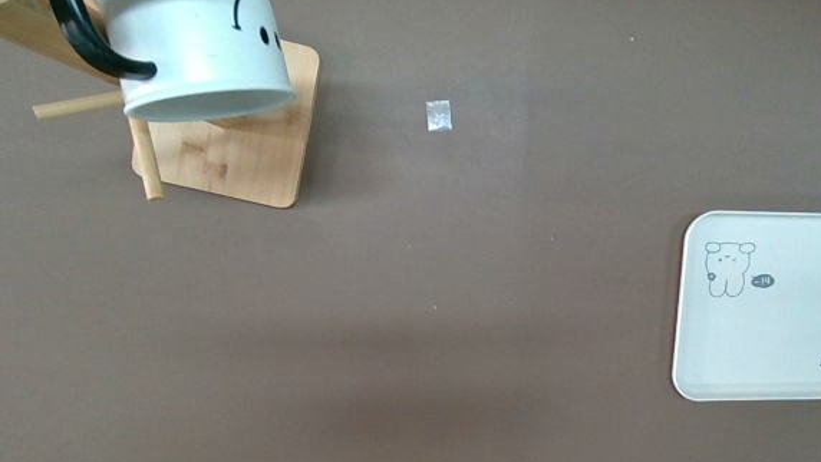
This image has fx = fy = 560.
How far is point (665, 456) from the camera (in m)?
0.665
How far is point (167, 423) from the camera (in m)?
0.603
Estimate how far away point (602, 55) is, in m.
0.575
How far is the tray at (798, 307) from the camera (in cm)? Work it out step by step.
Physical span: about 21.9 cm
Edges: (795, 214), (795, 398)
Span in the image = 398 - 214 = 184 px
Distance = focal length * physical span / span in the image = 560 * 21.9 / 184 = 66.7 cm
